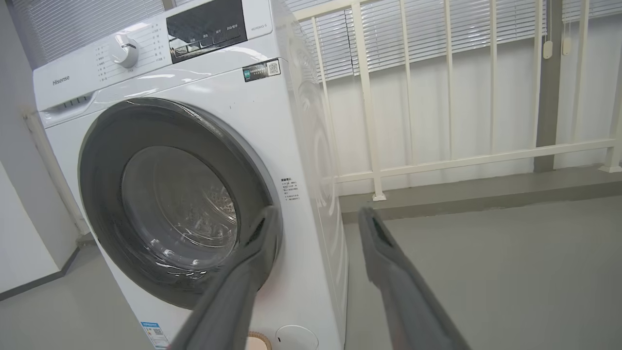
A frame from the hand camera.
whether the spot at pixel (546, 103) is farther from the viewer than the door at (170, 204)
Yes.

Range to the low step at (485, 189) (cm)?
Around 121.5 centimeters.

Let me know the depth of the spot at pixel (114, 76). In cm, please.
Around 45.4 centimeters.

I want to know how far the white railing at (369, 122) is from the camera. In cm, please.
Around 126.2 centimeters.

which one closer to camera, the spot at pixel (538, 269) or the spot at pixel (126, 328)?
The spot at pixel (538, 269).

